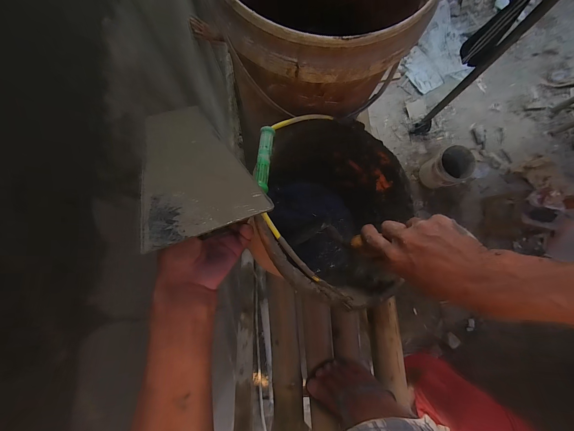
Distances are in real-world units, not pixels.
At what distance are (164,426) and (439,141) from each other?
2.747 metres

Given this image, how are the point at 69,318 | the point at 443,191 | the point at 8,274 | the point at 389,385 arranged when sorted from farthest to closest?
the point at 443,191 > the point at 69,318 > the point at 389,385 > the point at 8,274

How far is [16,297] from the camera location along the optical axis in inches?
18.55

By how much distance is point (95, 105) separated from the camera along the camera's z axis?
710 millimetres

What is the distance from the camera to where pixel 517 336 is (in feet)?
5.983

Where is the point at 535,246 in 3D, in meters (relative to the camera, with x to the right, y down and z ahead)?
(2.007, 0.252, 2.082)

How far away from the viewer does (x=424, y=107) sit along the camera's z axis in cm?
234.5

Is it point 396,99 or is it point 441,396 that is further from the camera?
point 396,99

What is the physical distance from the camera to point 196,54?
4.751 ft

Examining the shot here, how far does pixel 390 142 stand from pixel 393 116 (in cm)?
39.3

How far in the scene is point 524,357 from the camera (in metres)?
1.779

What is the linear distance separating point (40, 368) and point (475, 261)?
2.685 feet

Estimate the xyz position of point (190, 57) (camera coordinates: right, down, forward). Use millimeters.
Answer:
(-520, -849, 1391)

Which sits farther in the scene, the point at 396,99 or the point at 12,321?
the point at 396,99

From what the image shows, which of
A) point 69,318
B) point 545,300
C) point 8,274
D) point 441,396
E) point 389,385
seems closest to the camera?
point 545,300

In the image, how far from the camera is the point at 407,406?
20.64 inches

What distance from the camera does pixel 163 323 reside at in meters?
0.247

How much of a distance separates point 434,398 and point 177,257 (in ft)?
4.243

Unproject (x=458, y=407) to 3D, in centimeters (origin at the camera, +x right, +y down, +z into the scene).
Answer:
(66.7, 74.6, 100.2)

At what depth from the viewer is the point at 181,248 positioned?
0.269m

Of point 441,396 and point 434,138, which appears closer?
point 441,396

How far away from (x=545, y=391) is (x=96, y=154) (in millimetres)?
2715

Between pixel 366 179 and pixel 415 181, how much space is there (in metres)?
2.023
